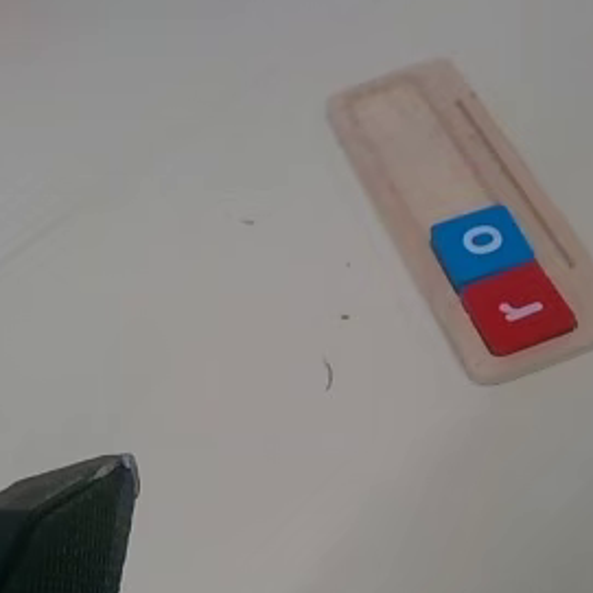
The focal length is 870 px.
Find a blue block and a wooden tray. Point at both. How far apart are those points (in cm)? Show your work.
Blue block: pixel (482, 243), depth ≈ 31.3 cm
Wooden tray: pixel (429, 152), depth ≈ 35.4 cm
Gap in the image plane ≈ 4.8 cm
Depth gap = 35.4 - 31.3 = 4.1 cm
Total distance = √(gap in the image plane² + depth gap²) = √(4.8² + 4.1²) = 6.3 cm
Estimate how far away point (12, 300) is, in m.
0.337
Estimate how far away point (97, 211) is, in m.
0.359
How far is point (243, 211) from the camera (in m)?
0.346
